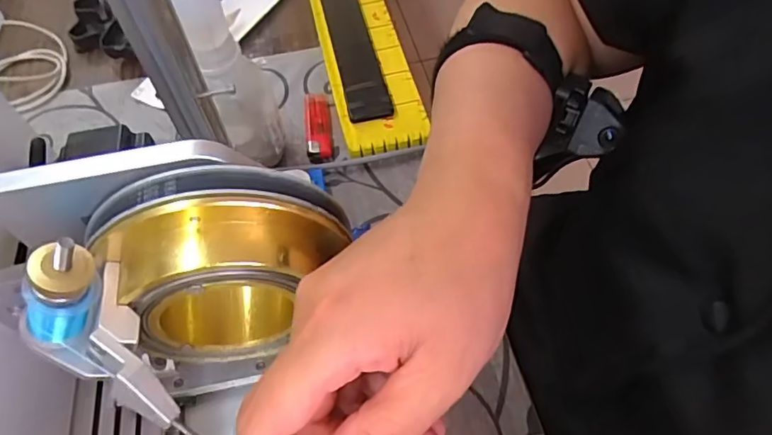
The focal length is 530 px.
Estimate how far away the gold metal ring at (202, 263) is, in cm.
24.2
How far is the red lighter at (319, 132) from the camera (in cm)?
49.5
